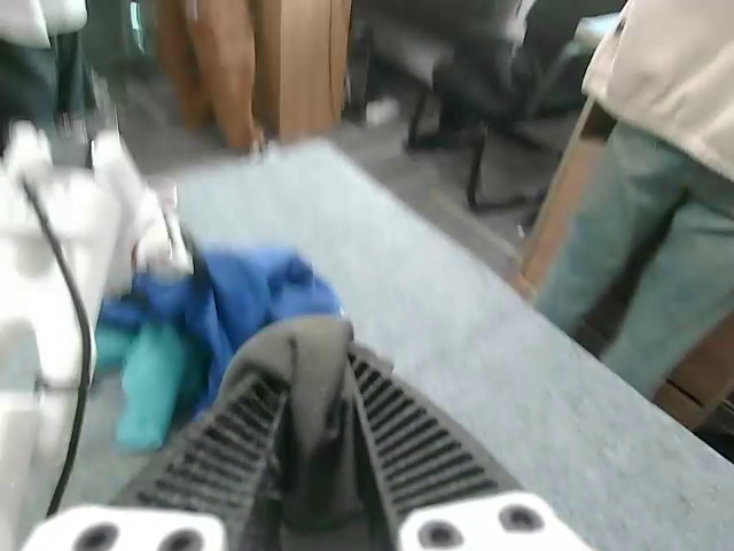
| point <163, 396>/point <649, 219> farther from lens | point <649, 219> |
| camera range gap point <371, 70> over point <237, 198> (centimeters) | 166 |
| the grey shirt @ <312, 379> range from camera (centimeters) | 11 |
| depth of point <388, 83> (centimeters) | 248 |
